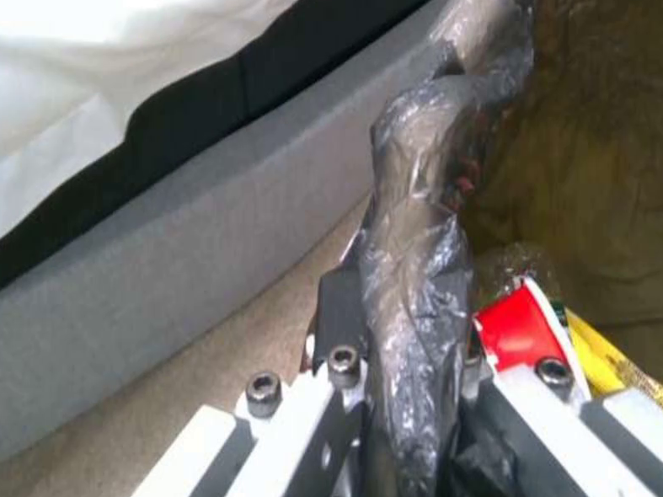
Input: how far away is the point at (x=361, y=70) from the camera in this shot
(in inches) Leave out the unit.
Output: 17.8
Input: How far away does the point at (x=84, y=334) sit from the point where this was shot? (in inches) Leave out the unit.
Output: 13.8
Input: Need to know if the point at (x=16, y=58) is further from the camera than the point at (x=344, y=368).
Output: Yep.
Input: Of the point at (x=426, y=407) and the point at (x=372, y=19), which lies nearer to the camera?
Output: point at (x=426, y=407)
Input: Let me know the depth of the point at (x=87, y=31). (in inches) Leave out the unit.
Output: 8.0
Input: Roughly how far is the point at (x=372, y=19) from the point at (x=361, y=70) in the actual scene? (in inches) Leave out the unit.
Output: 1.9
